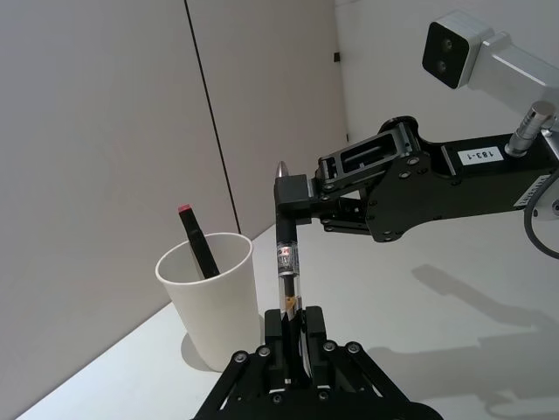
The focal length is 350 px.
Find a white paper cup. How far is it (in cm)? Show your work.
Location: (216, 306)
Opposite edges: (181, 318), (254, 278)
Apparent size = sqrt((254 - 181)^2 + (318 - 278)^2) = 83 px
Physical size: about 7.2 cm
Distance = focal length * physical size / apparent size = 350 * 7.2 / 83 = 30.4 cm
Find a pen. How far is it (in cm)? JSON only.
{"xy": [195, 234], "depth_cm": 33.3}
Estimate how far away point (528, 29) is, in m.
0.501
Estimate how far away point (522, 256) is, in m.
0.429
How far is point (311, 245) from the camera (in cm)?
53.1
